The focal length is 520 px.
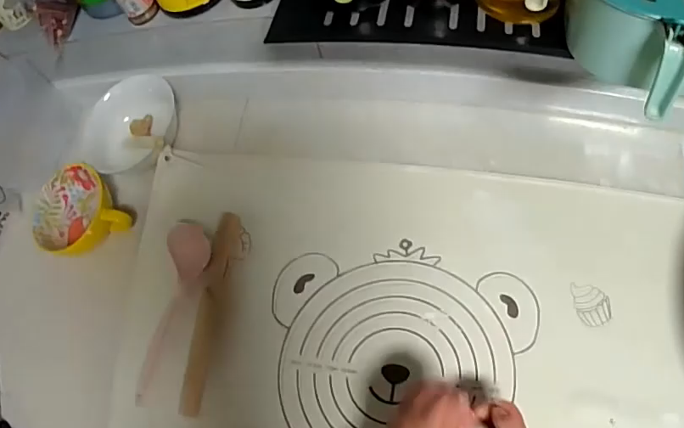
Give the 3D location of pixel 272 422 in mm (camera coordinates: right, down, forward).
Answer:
(-84, 234, 559)

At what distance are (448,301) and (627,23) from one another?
360 mm

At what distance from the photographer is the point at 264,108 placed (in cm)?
70.9

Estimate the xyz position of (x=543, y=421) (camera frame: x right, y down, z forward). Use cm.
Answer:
(21.6, 22.4, 50.3)

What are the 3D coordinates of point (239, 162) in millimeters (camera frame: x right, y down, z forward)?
(-136, -70, 685)

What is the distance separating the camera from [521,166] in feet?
2.039

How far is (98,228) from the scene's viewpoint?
0.666 metres

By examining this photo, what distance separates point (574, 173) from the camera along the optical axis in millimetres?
607

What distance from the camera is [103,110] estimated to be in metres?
0.699

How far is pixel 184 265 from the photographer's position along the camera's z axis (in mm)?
636

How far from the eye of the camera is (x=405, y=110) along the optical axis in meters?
0.679

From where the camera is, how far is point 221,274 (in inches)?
23.98

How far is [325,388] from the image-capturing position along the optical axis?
56.3cm
